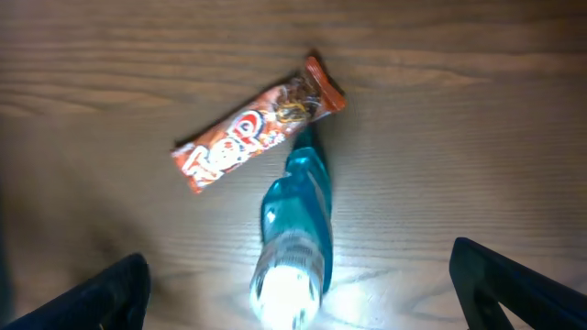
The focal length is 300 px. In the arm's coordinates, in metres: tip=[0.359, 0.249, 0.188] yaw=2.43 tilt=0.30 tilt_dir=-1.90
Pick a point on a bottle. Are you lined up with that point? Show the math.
Bottle: pixel (290, 283)
Going straight down, the gripper lands at: (305, 209)
Offset right in the image ≈ -0.003 m
Offset up in the image ≈ -0.020 m
Image right, in the arm's axes = (cos(yaw), sin(yaw)) = (cos(2.43), sin(2.43)) = (-0.757, 0.653)
Image up, in the arm's axes = (-sin(yaw), cos(yaw)) = (-0.653, -0.757)
Move = offset right × image right + offset up × image up = -0.003 × (-0.757, 0.653) + (-0.020) × (-0.653, -0.757) = (0.015, 0.013) m
Target = tip + move = (0.359, 0.249) + (0.015, 0.013) = (0.374, 0.262) m
Distance to move = √(0.015² + 0.013²) = 0.01985 m
Lined up (within 0.02 m)? 0.01985 < 0.02, so yes
